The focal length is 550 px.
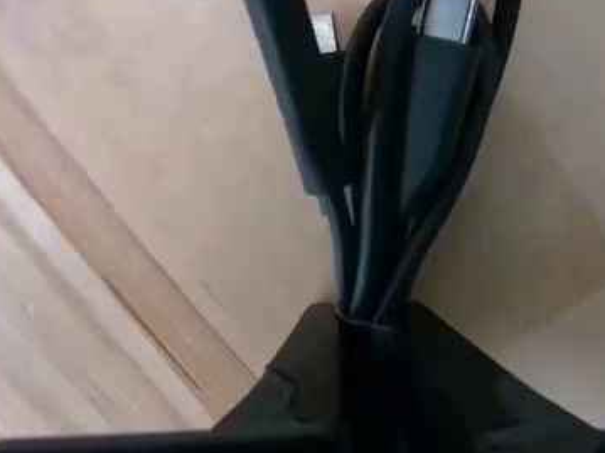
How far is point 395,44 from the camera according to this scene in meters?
0.080

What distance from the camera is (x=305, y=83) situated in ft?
0.273

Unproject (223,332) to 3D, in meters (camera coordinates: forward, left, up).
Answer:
(0.101, 0.014, -0.019)

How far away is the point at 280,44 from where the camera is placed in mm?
81

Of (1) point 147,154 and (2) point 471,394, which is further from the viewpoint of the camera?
(1) point 147,154

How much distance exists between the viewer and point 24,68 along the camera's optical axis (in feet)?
0.316

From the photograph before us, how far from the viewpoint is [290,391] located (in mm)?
69

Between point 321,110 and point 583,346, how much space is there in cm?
6.1

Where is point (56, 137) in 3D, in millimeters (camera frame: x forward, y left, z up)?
(98, 43, 16)

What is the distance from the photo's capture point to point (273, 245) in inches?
3.74

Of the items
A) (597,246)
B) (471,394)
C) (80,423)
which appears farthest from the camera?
(80,423)

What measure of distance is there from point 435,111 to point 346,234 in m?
0.024

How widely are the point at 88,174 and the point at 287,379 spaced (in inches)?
2.09

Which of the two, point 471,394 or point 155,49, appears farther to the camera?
point 155,49

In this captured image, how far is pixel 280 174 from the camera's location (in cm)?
9.2

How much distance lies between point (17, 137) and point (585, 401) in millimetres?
112

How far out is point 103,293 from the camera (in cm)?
10.3

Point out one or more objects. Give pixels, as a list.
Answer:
- black cable (385, 149)
